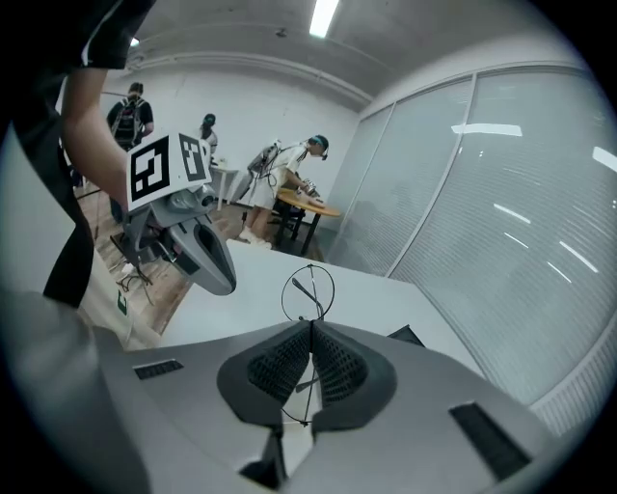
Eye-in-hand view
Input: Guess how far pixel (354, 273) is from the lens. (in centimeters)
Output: 62.4 centimeters
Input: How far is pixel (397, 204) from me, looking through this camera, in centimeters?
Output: 108.4 centimeters
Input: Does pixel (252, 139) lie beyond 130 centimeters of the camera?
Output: yep
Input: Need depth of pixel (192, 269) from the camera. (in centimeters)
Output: 13.0 centimeters
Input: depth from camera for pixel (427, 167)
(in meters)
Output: 0.826 meters
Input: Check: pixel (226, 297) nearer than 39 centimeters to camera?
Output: yep
